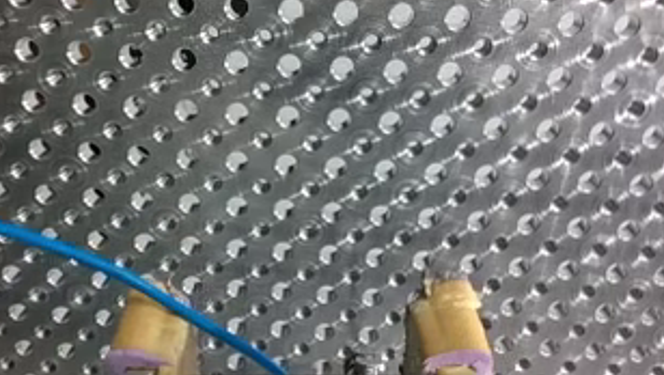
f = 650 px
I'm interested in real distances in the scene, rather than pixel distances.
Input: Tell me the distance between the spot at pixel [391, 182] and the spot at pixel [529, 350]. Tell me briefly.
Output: Estimated: 10.3 cm.
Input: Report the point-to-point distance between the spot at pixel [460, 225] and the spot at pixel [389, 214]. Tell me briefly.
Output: Roughly 3.0 cm in a straight line.
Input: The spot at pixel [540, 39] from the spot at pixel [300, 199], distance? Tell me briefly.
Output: Approximately 10.8 cm.
